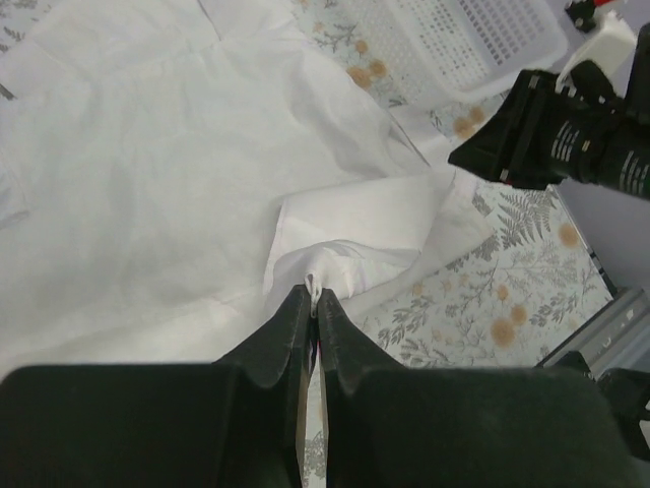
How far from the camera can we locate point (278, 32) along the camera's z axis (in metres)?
0.52

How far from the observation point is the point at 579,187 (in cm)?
64.9

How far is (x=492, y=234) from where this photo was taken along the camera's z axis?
0.54 meters

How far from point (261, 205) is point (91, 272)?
0.19m

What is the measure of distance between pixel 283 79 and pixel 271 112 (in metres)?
0.05

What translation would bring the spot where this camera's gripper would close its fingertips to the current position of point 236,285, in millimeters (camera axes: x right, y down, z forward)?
(-87, 23, 285)

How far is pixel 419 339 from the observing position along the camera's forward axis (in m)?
0.50

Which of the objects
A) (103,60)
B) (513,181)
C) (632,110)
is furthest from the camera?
(103,60)

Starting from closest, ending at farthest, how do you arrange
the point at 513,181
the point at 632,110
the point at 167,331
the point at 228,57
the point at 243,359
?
the point at 243,359 → the point at 632,110 → the point at 513,181 → the point at 167,331 → the point at 228,57

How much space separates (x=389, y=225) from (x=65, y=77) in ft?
1.31

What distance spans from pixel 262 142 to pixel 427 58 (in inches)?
8.54

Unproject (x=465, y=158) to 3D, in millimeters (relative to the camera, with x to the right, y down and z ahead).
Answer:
(154, -92, 410)

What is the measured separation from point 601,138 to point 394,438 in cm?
34.2

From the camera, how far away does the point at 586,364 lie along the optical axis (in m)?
0.58

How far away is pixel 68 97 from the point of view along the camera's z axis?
16.53 inches

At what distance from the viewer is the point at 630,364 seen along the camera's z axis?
611 mm

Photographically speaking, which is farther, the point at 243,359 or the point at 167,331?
the point at 167,331

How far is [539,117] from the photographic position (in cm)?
32.7

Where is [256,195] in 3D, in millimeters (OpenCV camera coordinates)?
(-71, -61, 467)

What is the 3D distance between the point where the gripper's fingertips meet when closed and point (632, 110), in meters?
0.27

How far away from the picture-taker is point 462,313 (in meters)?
0.53

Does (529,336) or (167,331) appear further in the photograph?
(529,336)

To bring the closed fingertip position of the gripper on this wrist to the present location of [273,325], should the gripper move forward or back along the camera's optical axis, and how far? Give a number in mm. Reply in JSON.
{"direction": "back", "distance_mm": 48}

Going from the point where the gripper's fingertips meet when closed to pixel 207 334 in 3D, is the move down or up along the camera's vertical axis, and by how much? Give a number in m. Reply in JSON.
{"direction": "down", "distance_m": 0.072}

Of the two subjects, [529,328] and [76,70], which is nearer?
[76,70]

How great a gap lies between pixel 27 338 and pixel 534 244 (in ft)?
2.12

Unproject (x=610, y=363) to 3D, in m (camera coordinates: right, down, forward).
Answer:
(0.447, 0.176, 0.598)
